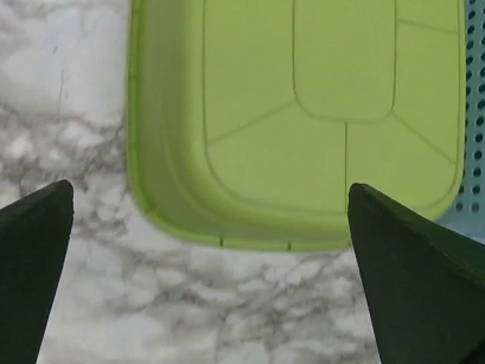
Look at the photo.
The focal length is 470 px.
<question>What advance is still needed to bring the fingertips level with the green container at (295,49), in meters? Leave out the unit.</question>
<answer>0.16</answer>
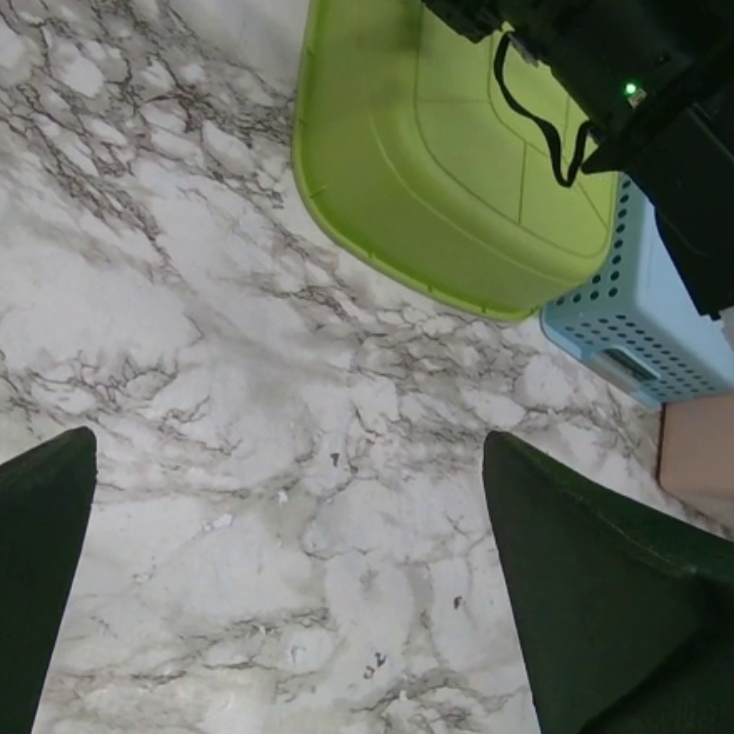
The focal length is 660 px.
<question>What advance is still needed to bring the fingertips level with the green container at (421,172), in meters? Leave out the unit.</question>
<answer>0.26</answer>
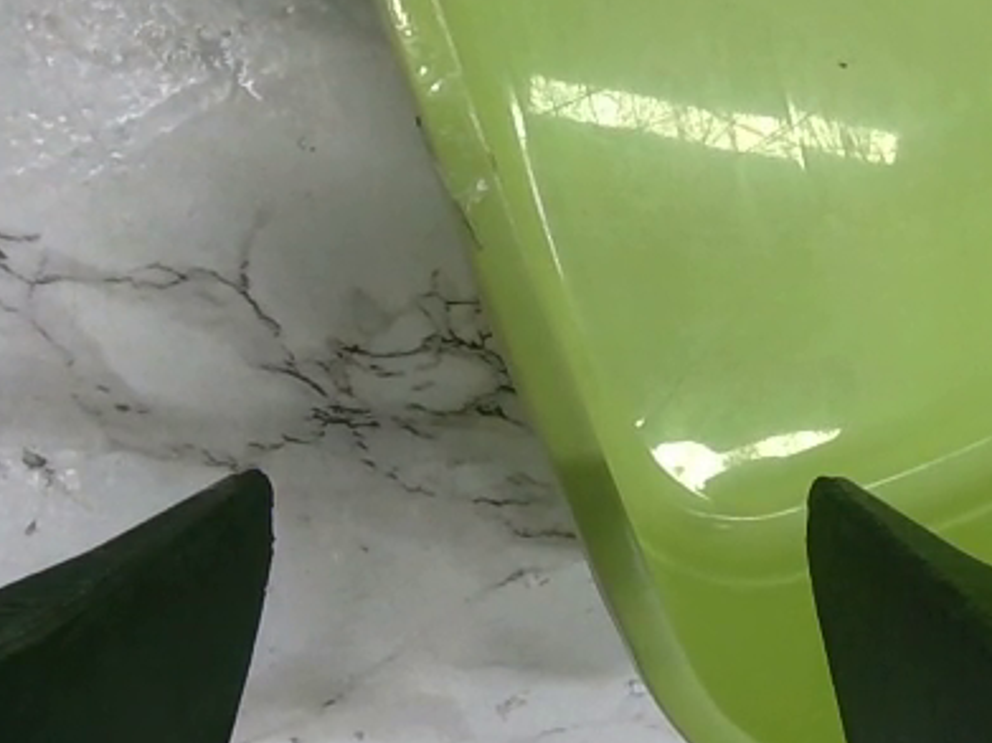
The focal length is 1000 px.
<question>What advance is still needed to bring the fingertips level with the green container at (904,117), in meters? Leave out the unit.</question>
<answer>0.13</answer>
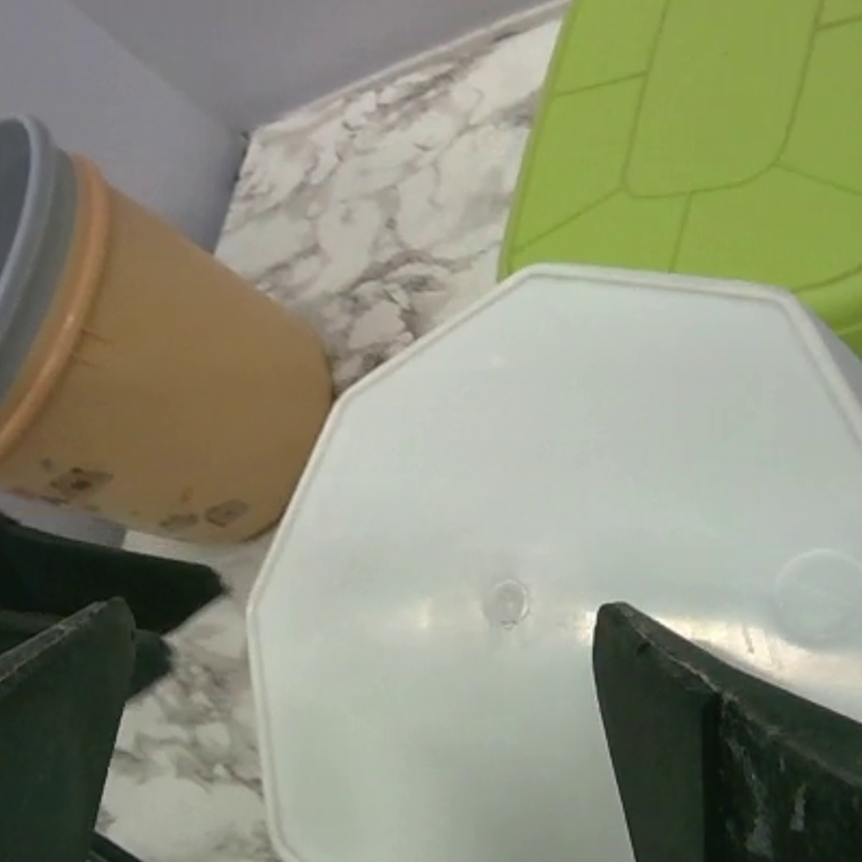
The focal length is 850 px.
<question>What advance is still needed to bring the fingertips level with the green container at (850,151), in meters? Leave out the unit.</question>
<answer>0.29</answer>
